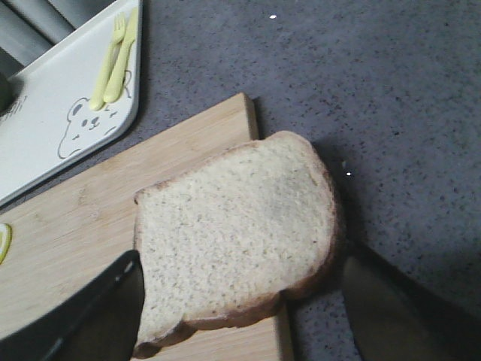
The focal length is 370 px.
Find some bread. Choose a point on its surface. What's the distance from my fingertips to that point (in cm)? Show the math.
Where the fingertips would meet: pixel (247, 273), depth ≈ 11.7 cm
Bread: pixel (237, 233), depth ≈ 21.1 cm
Ahead = object depth − fingertip depth = 21.1 − 11.7 = 9.4 cm
Right of the fingertips ≈ -0.3 cm
Down from the fingertips ≈ 0.3 cm
Distance = √(ahead² + right² + down²) = √(9.4² + (-0.3)² + 0.3²) = 9.4 cm
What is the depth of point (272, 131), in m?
0.278
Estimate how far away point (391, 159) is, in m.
0.219
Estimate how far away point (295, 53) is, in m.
0.306
